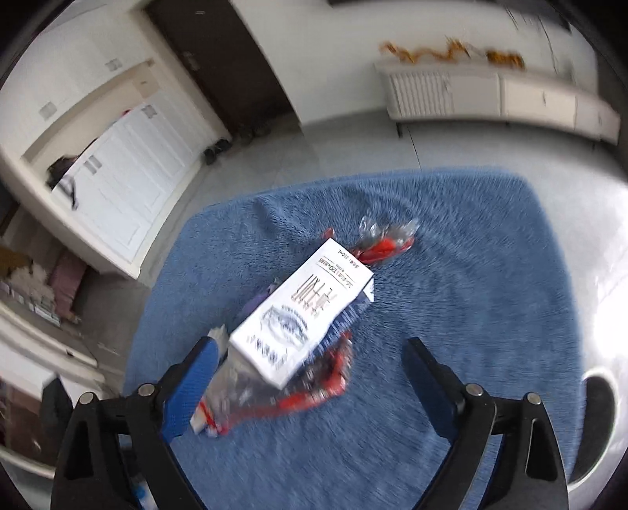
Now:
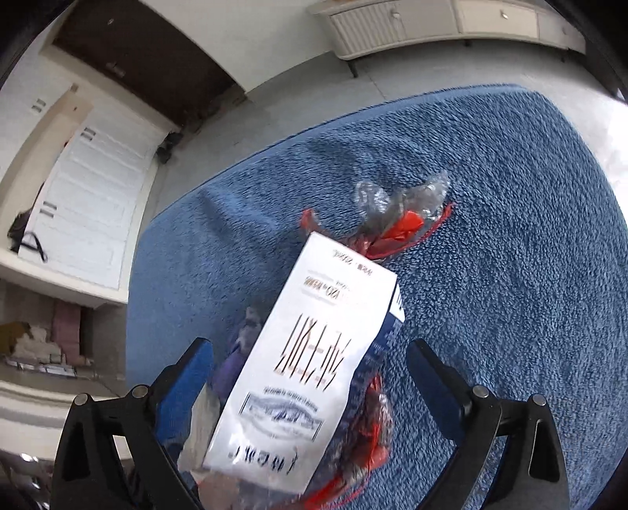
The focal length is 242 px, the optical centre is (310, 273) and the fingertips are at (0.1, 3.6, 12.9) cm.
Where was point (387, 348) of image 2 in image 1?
[358, 314]
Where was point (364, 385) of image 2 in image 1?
[338, 331]
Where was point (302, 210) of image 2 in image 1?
[327, 228]
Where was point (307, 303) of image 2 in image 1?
[317, 270]
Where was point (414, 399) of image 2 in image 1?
[370, 354]
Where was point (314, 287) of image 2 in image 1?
[323, 263]
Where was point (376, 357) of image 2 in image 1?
[349, 315]
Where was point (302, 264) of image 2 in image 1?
[319, 252]
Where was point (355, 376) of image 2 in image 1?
[334, 321]
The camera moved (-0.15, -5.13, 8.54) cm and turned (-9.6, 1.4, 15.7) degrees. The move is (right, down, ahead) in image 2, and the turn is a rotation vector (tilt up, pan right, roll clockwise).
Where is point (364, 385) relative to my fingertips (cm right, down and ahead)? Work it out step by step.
Match in image 1: (338, 331)
Lens distortion: too large to triangulate
Depth by eye ≈ 11.0 cm
Right of the camera ≈ 2.7 cm
Down from the camera ≈ 5.7 cm
From the fingertips = (right, down, depth) - fingertips = (2.7, 5.7, 11.0) - (0.1, 3.6, 12.9) = (2.6, 2.1, -1.9) cm
Would the fingertips close on that exact spot? maybe
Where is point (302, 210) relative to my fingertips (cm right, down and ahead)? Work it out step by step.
Match in image 1: (327, 228)
Lens distortion: small
Corrected for the turn = (327, 228) rotated by (9.6, -1.4, -15.7) degrees = (303, 183)
Shift in y = 183 - 210 = -27 px
Pixels from centre = 183 - 273 = -90 px
Depth = (focal length · move down - pixels from centre · move ahead) / shift = (242 · (-5.13) - (-90) · 8.54) / (-27) = (-1241.46 - (-768.6)) / (-27) = -472.86 / (-27) = 17.5 cm
Right of the camera = (x - centre x) · depth / focal length = (302 - 310) · 17.5 / 242 = -0.6 cm
Down from the camera = (y - centre y) · depth / focal length = (210 - 273) · 17.5 / 242 = -4.6 cm
From the fingertips = (right, down, depth) - fingertips = (-0.6, -4.6, 17.5) - (0.1, 3.6, 12.9) = (-0.7, -8.2, 4.6) cm
Would the fingertips close on that exact spot? no
